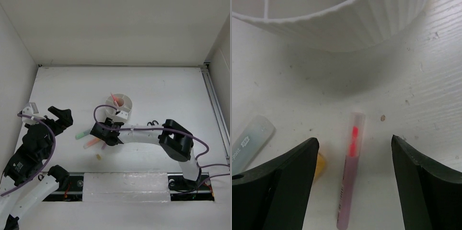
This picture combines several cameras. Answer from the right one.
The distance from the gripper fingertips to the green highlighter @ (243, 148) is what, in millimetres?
That's about 119 millimetres.

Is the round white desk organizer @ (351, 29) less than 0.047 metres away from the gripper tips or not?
no

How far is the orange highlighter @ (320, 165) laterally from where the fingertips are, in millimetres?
31 millimetres left, more or less.

